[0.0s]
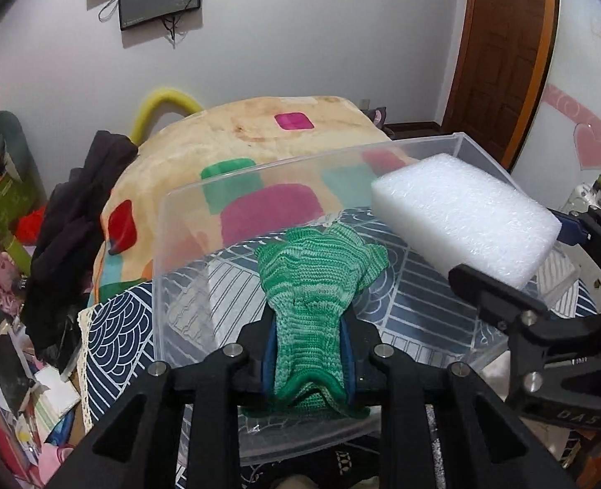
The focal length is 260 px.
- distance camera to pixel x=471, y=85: 134.9 cm
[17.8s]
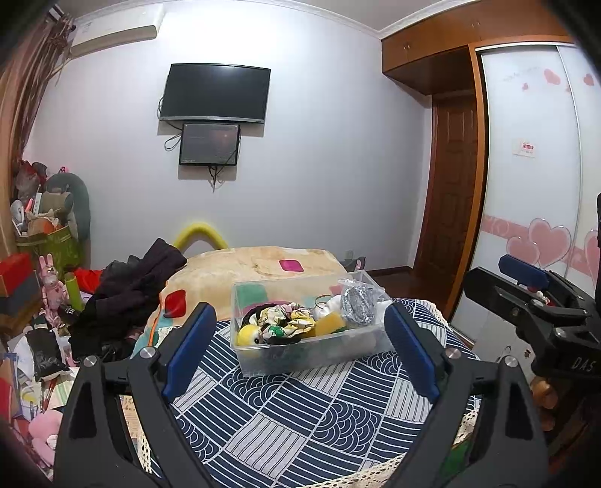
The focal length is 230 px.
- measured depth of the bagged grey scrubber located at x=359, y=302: 32.1 cm
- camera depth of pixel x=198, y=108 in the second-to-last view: 113.7 cm
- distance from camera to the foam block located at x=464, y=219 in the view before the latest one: 11.2 cm
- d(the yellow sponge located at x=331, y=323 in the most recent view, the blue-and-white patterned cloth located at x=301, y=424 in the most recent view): 14.5 cm
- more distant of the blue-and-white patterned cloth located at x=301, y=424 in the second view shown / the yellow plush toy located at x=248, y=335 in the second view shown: the yellow plush toy
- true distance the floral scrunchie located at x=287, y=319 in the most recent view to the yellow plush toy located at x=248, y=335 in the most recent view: 5.9 cm
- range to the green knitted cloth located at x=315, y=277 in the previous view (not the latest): 10.9 cm
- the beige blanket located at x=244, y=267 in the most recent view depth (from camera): 79.0 cm
